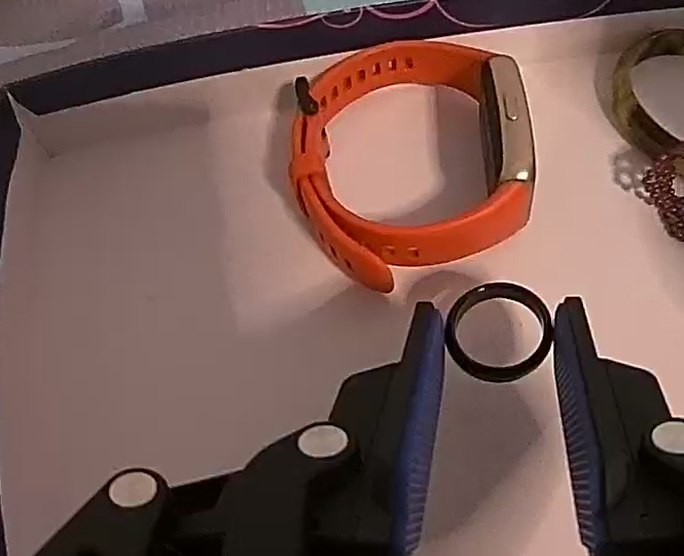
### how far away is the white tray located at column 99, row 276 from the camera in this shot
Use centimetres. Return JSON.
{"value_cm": 16.0}

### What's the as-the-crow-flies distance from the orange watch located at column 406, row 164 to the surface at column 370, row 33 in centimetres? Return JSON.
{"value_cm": 3.8}

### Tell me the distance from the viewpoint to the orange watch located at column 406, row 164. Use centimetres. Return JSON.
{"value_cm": 16.8}

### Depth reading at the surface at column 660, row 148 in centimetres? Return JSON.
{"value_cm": 15.8}

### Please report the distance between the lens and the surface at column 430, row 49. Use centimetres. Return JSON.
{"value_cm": 16.6}

